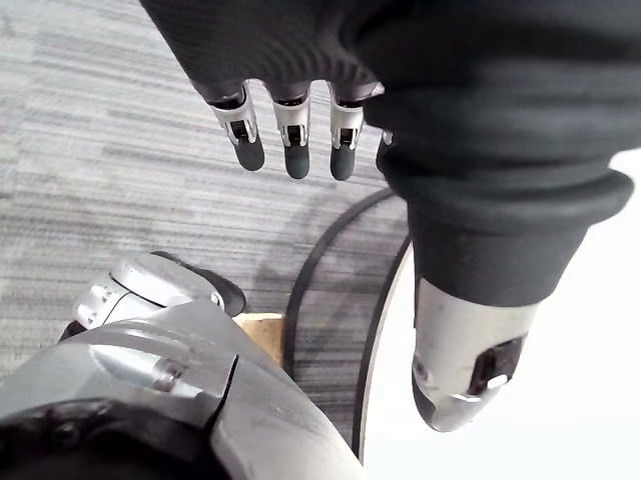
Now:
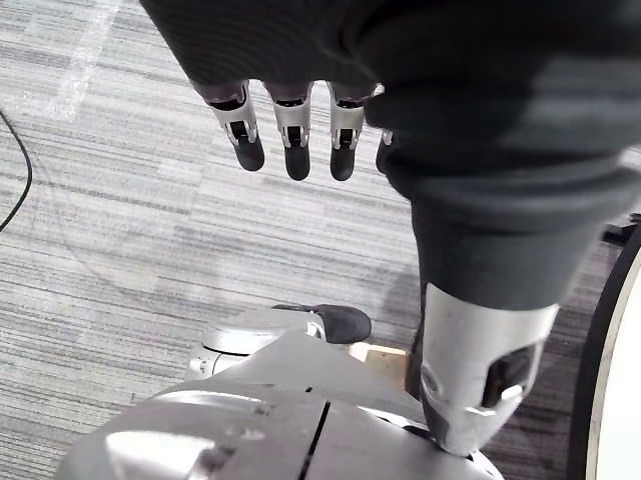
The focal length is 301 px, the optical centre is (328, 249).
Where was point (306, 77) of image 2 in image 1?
on the gripper
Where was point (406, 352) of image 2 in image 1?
[282, 315]
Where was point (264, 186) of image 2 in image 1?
[106, 157]
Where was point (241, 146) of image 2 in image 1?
on the gripper
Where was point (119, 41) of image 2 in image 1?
out of view
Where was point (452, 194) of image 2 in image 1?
on the gripper
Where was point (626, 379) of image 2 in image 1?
[389, 348]
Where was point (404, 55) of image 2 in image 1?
on the gripper
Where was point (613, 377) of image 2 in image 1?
[378, 348]
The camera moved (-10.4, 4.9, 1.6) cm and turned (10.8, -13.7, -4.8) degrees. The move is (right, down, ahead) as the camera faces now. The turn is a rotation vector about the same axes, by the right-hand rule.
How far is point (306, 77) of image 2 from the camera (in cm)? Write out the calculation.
Match in image 1: it moves with the camera, so can't triangulate
Estimated depth ~ 8.8 cm
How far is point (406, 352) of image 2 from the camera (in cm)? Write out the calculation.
Match in image 1: (282, 315)
Lens distortion: small
Without the rotation = (282, 315) rotated by (-10.8, 13.7, 4.8) degrees = (346, 376)
Parallax in x = 346 - 406 = -60 px
Pixels from centre = 346 - 328 = 18 px
Depth = (focal length * move right - pixels from centre * move ahead) / parallax = (301 * (-10.4) - 18 * 1.6) / (-60) = (-3130.4 - 28.8) / (-60) = -3159.2 / (-60) = 52.7 cm
